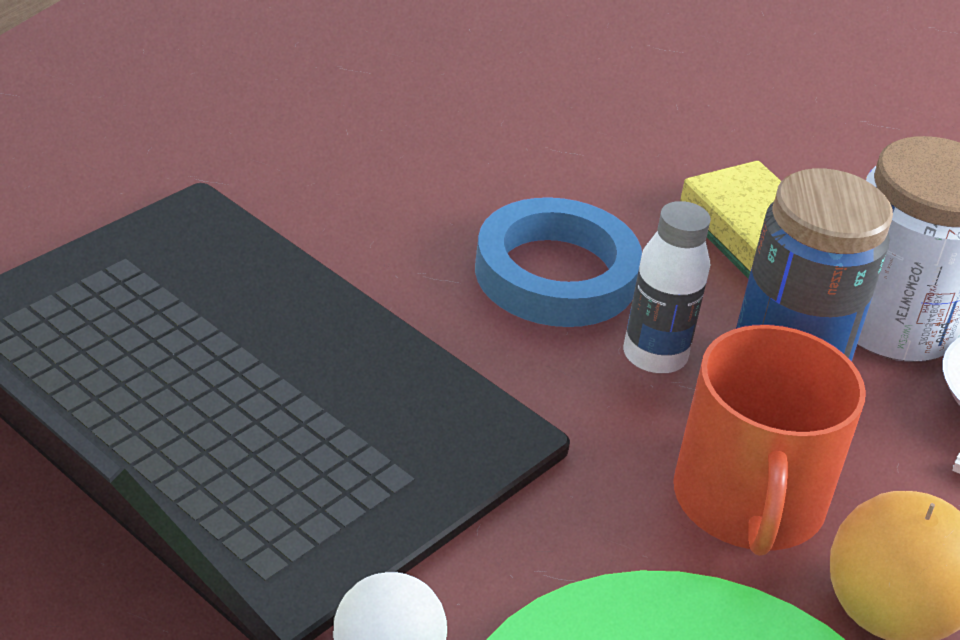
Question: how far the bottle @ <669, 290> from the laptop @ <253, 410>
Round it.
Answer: 26 cm

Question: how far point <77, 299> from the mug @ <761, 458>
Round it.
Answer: 43 cm

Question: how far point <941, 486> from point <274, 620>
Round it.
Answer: 41 cm

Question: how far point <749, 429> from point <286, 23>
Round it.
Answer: 62 cm

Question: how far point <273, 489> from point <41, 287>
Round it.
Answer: 23 cm

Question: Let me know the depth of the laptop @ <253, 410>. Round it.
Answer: 94 cm

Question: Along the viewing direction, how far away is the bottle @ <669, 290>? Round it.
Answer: 98 cm

